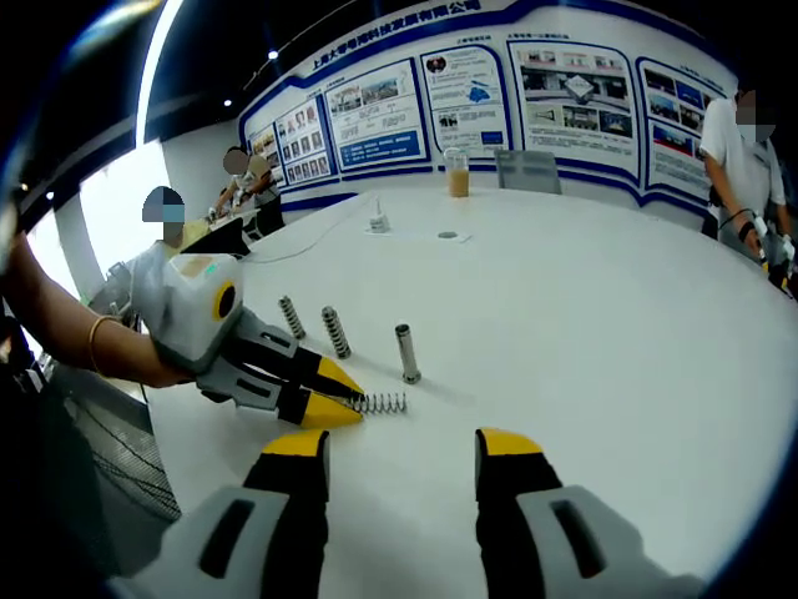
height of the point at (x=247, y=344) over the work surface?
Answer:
7.4 centimetres
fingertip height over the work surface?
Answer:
6.0 centimetres
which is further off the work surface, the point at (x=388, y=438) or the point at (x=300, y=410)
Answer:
the point at (x=300, y=410)
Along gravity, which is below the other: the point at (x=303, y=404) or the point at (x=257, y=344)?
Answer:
the point at (x=303, y=404)
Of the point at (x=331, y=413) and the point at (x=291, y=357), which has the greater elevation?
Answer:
the point at (x=291, y=357)
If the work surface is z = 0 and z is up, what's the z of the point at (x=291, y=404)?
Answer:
4.3 centimetres
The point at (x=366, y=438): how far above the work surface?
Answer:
0.0 centimetres
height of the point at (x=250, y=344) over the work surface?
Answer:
7.3 centimetres
